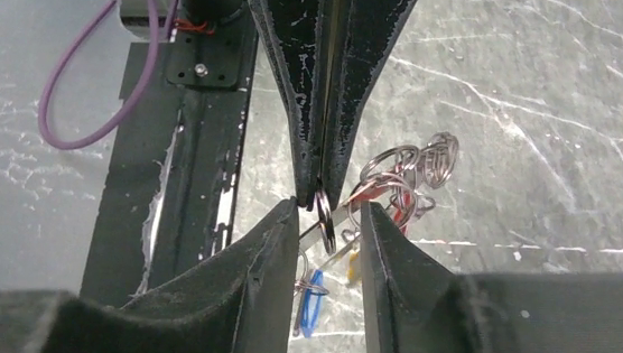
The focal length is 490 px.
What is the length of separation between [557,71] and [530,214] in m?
0.16

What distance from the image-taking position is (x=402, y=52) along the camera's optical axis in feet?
1.62

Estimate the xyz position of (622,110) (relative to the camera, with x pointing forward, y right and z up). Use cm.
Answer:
(46.1, 31.3, 6.6)

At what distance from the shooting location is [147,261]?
1.428ft

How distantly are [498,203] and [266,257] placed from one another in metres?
0.39

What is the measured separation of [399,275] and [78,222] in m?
0.43

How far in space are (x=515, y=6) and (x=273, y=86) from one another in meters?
0.28

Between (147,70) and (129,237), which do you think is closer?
(147,70)

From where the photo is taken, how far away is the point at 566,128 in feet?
1.50

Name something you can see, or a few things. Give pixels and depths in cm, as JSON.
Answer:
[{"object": "blue key", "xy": [312, 299], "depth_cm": 41.7}]

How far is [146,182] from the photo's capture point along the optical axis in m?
0.46

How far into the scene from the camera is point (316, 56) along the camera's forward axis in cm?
11.3

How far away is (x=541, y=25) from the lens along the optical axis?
0.50m

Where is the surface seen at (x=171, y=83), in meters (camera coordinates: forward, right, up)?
(0.489, -0.137, 0.093)

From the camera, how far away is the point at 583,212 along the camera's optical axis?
1.414 feet

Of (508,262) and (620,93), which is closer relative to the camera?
(508,262)

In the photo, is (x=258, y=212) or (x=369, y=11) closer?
(x=369, y=11)

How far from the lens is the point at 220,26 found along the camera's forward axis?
0.50 meters
